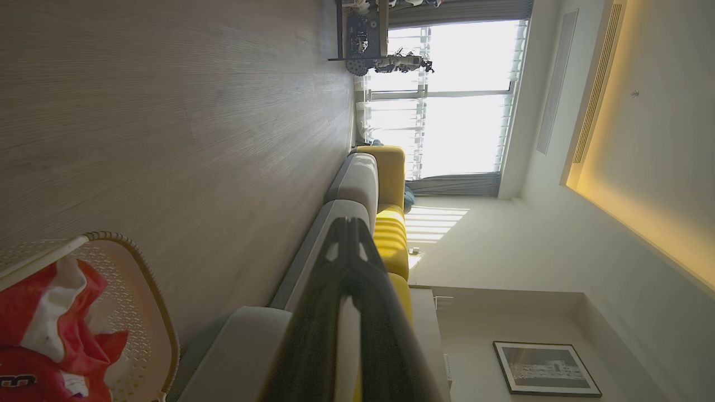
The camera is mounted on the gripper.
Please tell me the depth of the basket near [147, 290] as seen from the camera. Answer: Its depth is about 0.41 m.
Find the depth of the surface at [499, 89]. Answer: The surface at [499, 89] sits about 3.84 m away.
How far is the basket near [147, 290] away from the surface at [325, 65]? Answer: Roughly 2.08 m.
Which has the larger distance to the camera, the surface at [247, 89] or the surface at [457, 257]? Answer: The surface at [457, 257] is farther.
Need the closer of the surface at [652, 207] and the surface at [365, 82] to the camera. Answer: The surface at [652, 207] is closest.
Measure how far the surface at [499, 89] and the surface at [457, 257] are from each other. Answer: 2.58 m
